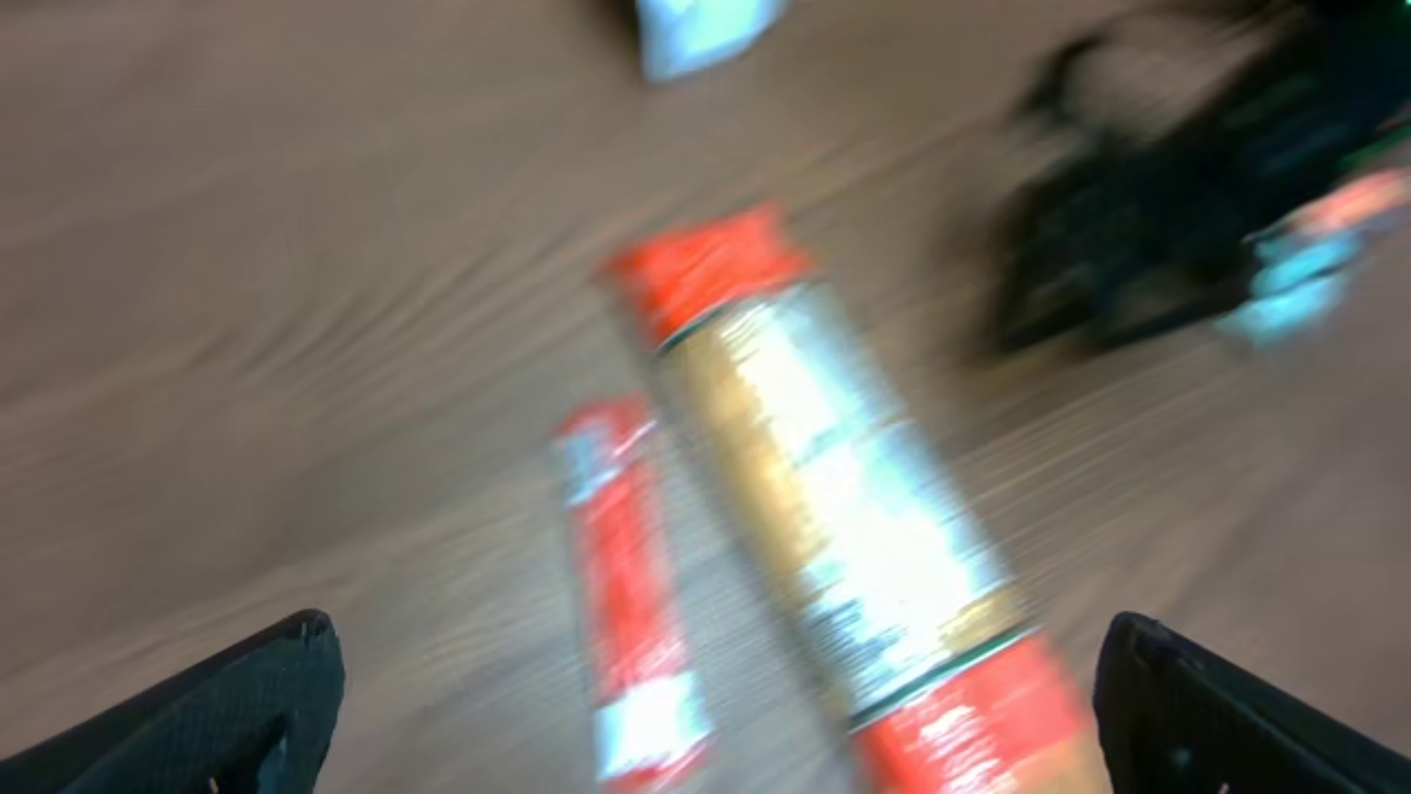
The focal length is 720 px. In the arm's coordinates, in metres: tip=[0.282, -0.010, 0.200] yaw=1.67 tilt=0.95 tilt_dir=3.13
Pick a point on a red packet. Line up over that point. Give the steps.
Red packet: pixel (649, 717)
Where the gripper would land: (623, 733)
Offset right in the picture: about 0.010 m
Offset up in the picture: about 0.006 m
Picture right, in the arm's axes = (cos(yaw), sin(yaw)) = (cos(1.67), sin(1.67)) = (-0.099, 0.995)
Picture up, in the arm's axes = (-sin(yaw), cos(yaw)) = (-0.995, -0.099)
Move = offset right * picture right + offset up * picture up = 0.010 * (-0.099, 0.995) + 0.006 * (-0.995, -0.099) = (-0.007, 0.009) m
Target = tip + move = (0.282, -0.010) + (-0.007, 0.009) = (0.275, -0.001) m
Length of the move = sqrt((-0.007)^2 + 0.009^2) = 0.011 m
Already lined up (within 0.02 m)? 0.011 < 0.02, so yes
